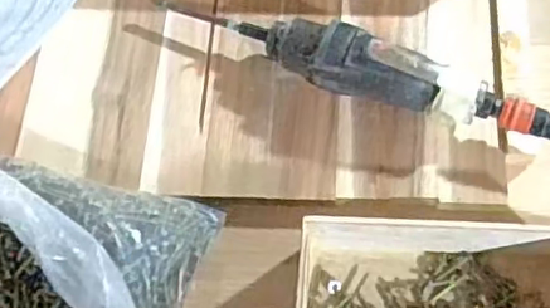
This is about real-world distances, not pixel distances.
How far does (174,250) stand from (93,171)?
104mm

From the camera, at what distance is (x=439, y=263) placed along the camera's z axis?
529 mm

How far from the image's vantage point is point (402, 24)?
60.6 cm

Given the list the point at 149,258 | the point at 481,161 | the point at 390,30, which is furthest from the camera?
the point at 390,30

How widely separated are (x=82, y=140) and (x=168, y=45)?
0.340 ft

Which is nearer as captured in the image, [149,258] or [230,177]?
[149,258]

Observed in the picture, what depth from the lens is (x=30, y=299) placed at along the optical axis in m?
0.501

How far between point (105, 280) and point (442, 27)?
0.338 m

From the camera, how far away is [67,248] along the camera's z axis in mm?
452

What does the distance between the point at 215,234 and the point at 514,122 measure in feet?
0.788

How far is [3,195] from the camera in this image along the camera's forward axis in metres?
0.454

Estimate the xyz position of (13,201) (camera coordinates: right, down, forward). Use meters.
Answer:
(-0.153, 0.028, 0.452)

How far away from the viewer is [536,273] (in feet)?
1.708

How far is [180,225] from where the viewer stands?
20.84 inches

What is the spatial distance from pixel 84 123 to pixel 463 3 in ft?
1.074

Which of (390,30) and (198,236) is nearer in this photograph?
(198,236)

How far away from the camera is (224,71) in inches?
23.63

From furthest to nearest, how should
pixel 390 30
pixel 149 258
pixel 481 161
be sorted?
pixel 390 30, pixel 481 161, pixel 149 258

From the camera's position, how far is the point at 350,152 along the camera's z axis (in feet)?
1.852

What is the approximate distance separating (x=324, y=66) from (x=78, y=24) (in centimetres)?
21.5

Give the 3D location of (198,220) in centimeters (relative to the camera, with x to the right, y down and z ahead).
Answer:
(-5.5, 4.9, 54.6)

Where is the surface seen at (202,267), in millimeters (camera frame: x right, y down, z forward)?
(-53, 85, 557)
